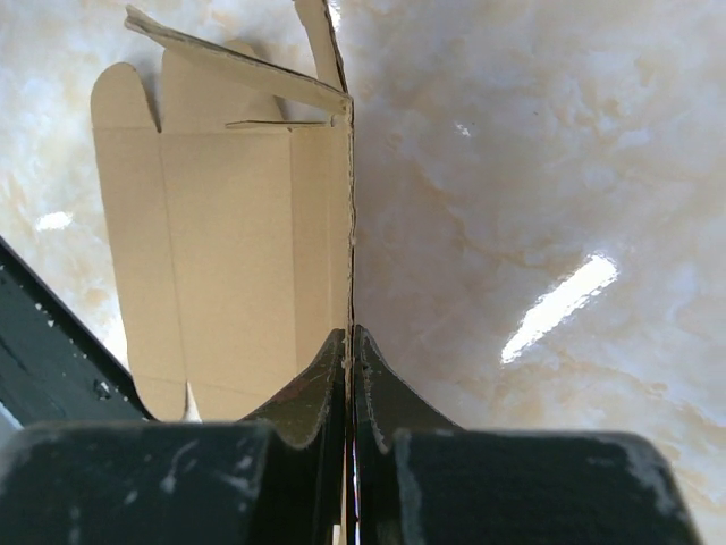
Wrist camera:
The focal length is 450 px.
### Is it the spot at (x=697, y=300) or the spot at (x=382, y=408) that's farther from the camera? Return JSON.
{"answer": "spot at (x=697, y=300)"}

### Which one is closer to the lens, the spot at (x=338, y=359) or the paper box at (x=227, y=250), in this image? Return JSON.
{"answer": "spot at (x=338, y=359)"}

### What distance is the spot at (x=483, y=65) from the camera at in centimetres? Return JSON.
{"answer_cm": 21}

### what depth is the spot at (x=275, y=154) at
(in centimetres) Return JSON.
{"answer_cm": 26}

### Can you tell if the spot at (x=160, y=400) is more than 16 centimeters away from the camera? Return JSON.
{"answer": true}

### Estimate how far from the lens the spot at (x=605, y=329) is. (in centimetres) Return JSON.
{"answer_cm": 22}

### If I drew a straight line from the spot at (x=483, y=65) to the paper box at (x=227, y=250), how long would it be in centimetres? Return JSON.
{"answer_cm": 18}

